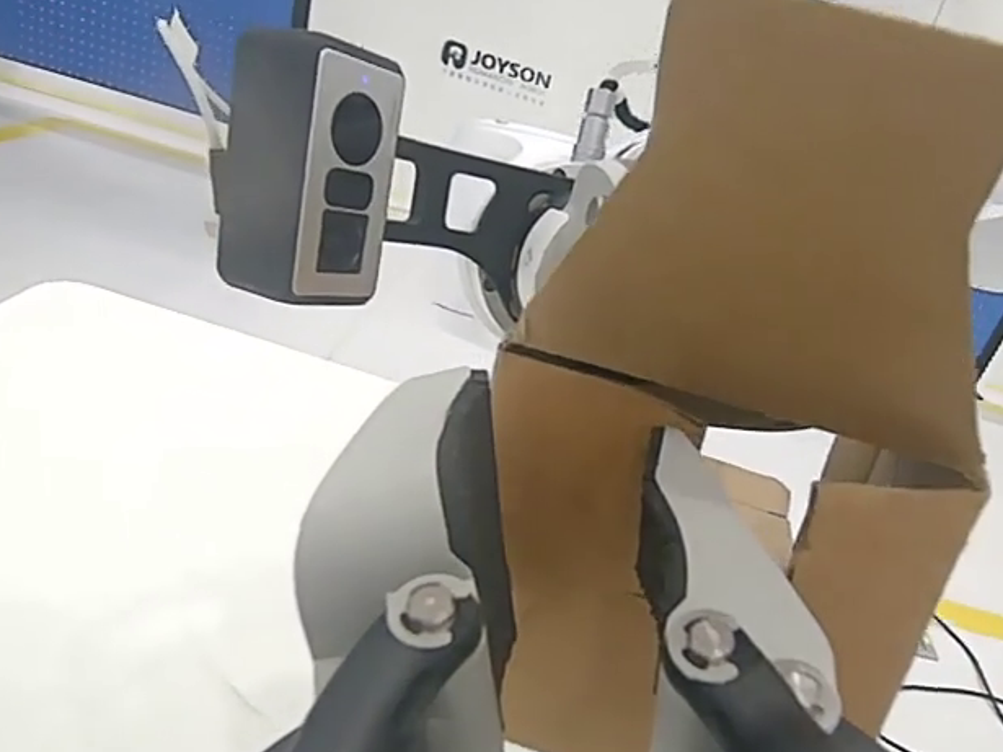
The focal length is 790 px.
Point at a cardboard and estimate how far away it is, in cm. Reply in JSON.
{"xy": [773, 269], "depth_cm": 9.9}
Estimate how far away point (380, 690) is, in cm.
8.1
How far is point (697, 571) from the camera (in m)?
0.101
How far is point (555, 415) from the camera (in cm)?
13.0
